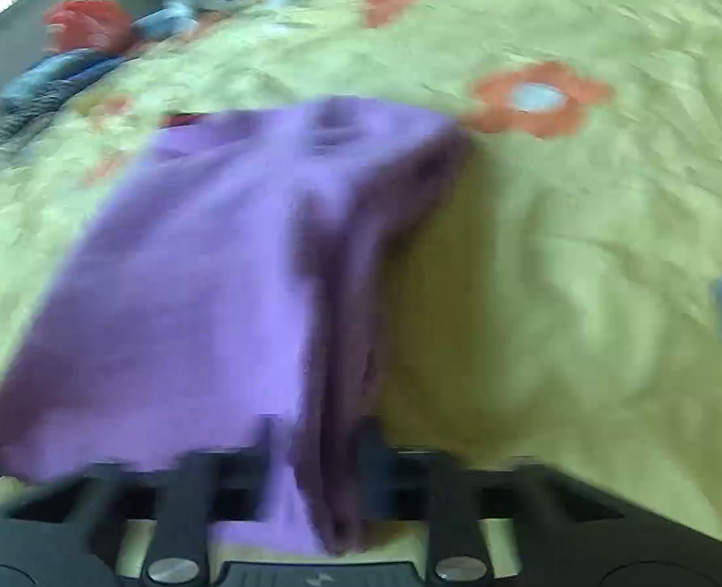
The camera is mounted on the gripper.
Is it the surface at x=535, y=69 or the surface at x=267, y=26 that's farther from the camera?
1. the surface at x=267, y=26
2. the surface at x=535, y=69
1.

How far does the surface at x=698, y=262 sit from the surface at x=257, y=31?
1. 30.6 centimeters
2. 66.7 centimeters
2.

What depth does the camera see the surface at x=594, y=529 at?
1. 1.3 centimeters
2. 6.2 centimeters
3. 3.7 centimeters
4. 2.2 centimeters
2.

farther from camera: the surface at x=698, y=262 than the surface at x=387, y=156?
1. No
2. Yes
1.

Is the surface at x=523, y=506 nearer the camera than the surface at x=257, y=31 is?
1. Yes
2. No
1.

